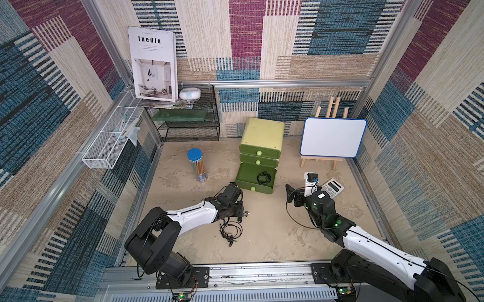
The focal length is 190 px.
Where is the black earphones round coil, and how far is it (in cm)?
(263, 177), 103.3 cm
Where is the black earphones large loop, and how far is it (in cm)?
(258, 176), 103.5 cm
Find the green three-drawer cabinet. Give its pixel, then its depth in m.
(260, 146), 0.888 m
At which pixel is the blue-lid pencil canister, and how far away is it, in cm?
(194, 155), 88.7 cm
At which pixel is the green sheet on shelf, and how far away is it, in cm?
(160, 116), 102.2 cm
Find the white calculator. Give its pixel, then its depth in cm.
(333, 188), 98.1 cm
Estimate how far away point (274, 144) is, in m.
0.901
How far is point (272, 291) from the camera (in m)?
0.721
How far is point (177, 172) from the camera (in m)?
1.078
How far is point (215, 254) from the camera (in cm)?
81.3
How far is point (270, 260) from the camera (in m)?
0.793
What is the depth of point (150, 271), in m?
0.432
